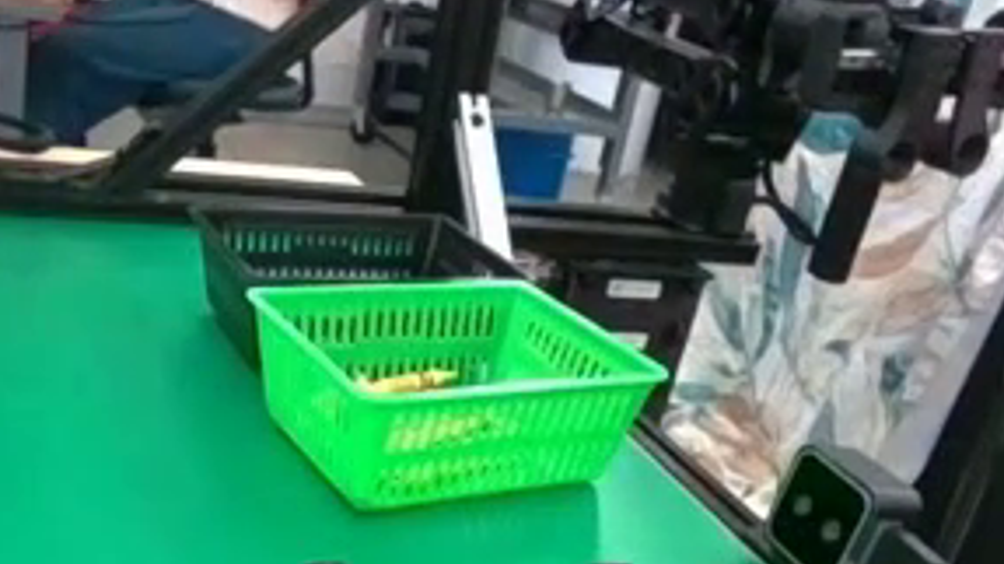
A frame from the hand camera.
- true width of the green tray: 16.6 centimetres
